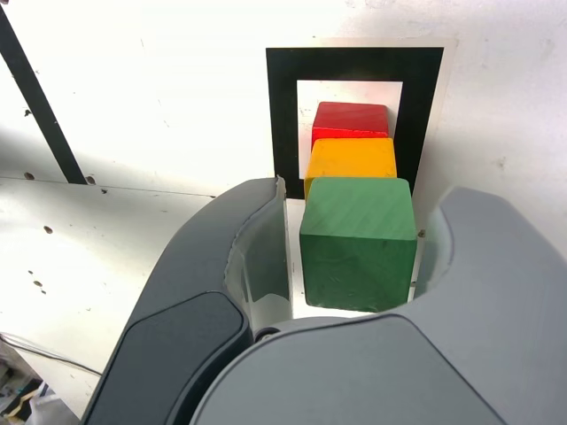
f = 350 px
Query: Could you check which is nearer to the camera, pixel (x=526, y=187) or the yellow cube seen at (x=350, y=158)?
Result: The yellow cube seen at (x=350, y=158).
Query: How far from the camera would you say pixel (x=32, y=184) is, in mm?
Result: Roughly 315 mm.
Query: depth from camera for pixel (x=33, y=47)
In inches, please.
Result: Roughly 9.1 in.
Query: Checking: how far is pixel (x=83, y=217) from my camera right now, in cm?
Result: Roughly 32.8 cm.
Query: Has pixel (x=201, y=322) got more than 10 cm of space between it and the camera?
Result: No.
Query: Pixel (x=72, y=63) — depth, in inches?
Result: Roughly 9.1 in.
